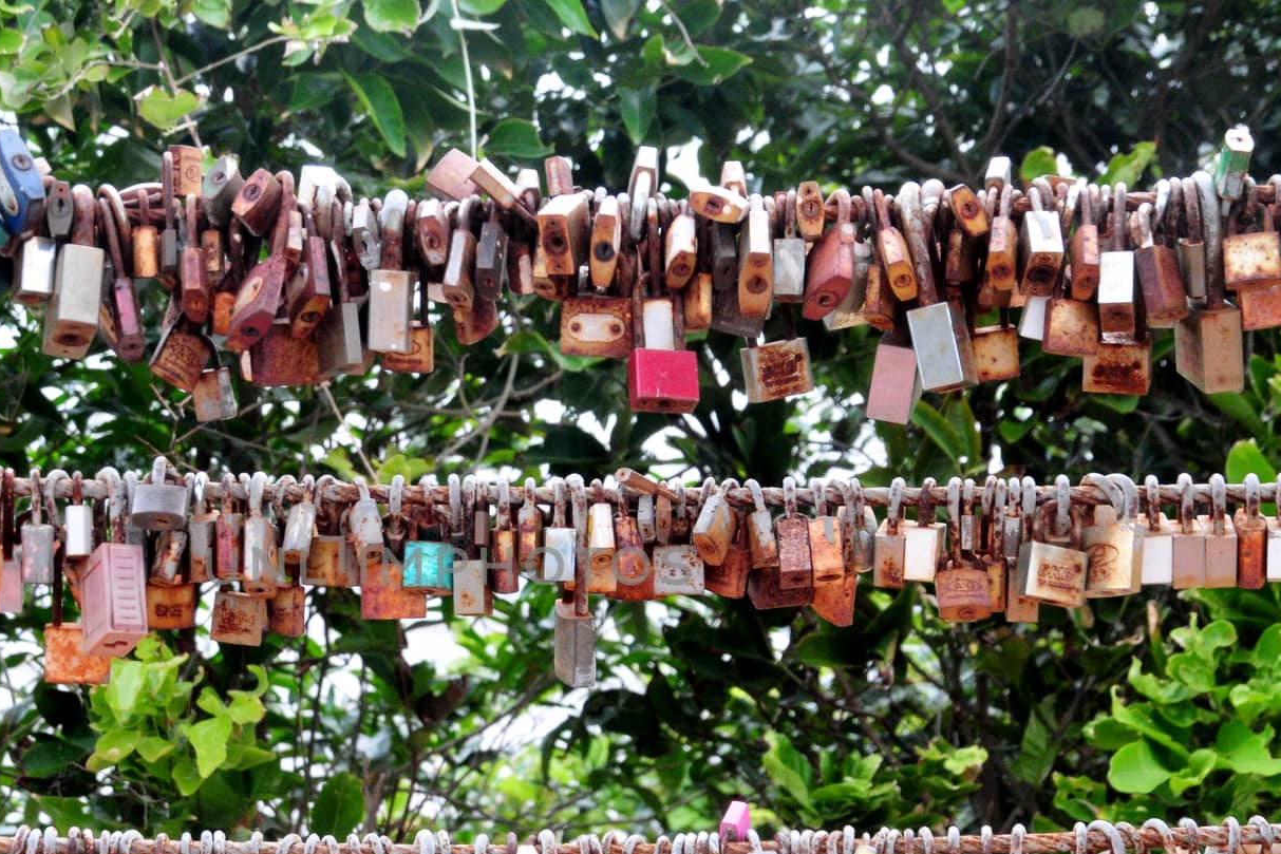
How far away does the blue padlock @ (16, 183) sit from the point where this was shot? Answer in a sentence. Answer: From the lens, the blue padlock @ (16, 183) is about 103.6 cm away.
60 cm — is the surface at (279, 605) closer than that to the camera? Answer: No
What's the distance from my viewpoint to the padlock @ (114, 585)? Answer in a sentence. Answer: The z-distance from the camera to the padlock @ (114, 585) is 106.9 cm.
